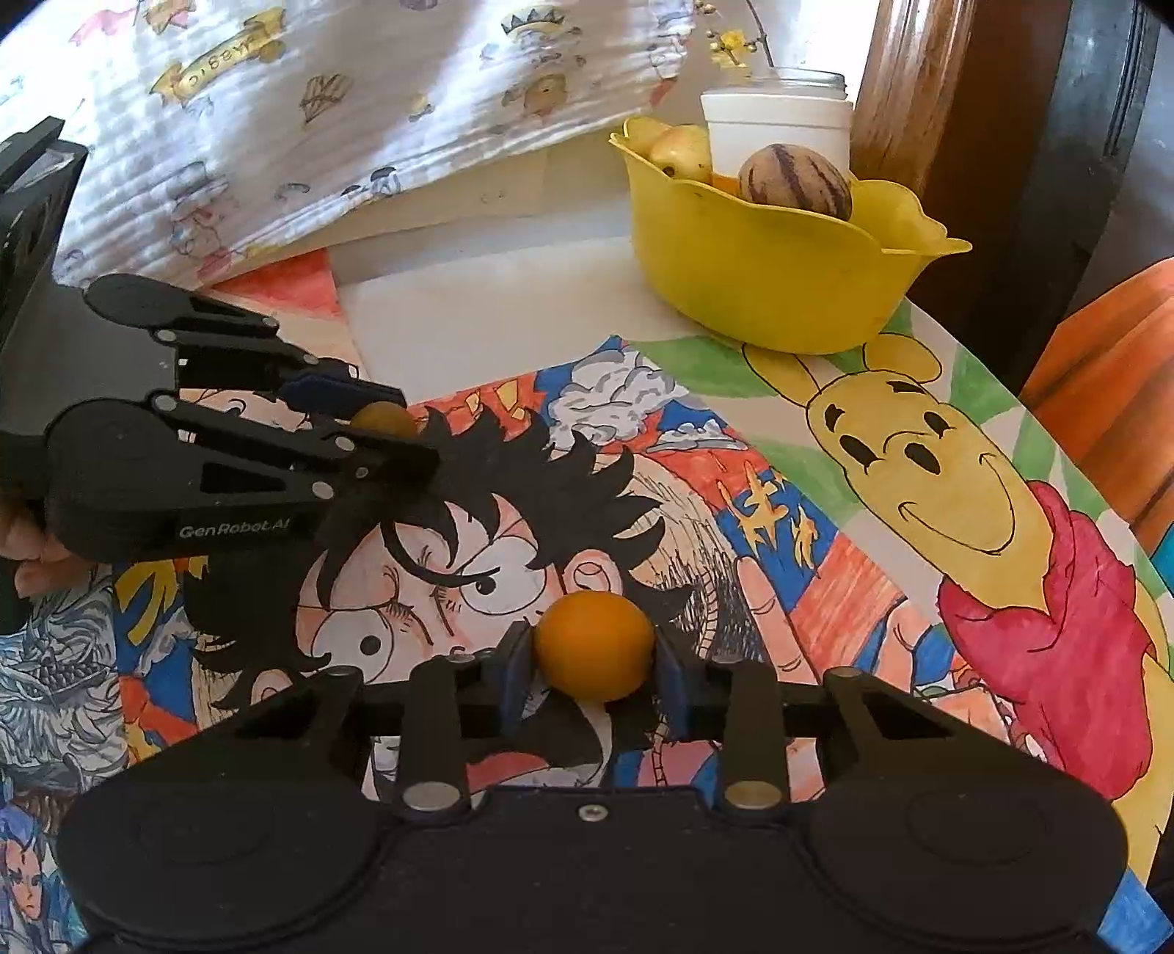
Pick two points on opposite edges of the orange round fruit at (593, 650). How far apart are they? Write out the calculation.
True span ≈ 2.9 cm
Opposite edges: (588, 701), (599, 591)
Span in pixels = √((599 − 588)² + (701 − 591)²) = 111 px
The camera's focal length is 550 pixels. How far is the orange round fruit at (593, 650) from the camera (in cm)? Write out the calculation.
Distance = focal length × true span / span in pixels = 550 × 2.9 / 111 = 14.4 cm
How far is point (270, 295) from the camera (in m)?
0.278
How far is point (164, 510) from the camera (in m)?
0.100
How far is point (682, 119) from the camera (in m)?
0.309
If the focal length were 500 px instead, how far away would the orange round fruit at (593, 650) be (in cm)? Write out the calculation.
Distance = focal length × true span / span in pixels = 500 × 2.9 / 111 = 13.1 cm
